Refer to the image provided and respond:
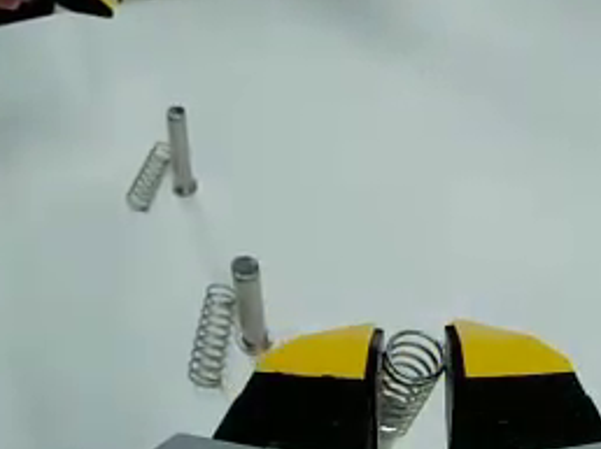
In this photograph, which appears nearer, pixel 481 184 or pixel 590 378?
pixel 590 378

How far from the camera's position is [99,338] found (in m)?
0.231

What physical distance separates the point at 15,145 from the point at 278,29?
306 millimetres

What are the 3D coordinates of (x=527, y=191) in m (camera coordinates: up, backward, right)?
(0.019, -0.323, 0.160)

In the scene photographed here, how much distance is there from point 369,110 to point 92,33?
319mm

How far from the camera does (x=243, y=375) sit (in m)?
0.223

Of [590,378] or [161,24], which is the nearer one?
[590,378]

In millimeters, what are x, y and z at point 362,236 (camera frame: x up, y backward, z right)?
(-7, -291, 36)

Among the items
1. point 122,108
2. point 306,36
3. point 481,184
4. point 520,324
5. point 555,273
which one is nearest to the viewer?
point 520,324

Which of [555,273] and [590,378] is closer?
[590,378]

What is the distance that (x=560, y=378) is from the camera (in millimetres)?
80

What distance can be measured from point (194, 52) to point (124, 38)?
8.9 centimetres

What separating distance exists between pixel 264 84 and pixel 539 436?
1.275 ft

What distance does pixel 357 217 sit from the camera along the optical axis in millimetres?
302

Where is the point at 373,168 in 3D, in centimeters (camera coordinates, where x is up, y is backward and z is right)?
(3.9, -33.7, 5.1)

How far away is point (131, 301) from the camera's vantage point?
0.819 feet

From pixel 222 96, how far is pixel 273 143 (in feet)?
0.256

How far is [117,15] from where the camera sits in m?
0.520

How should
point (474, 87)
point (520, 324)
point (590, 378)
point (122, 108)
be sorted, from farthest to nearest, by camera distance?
1. point (474, 87)
2. point (122, 108)
3. point (520, 324)
4. point (590, 378)

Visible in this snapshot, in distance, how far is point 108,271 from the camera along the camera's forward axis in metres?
0.262

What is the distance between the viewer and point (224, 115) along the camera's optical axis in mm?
378

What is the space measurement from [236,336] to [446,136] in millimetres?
233

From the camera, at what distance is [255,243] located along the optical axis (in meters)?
0.285
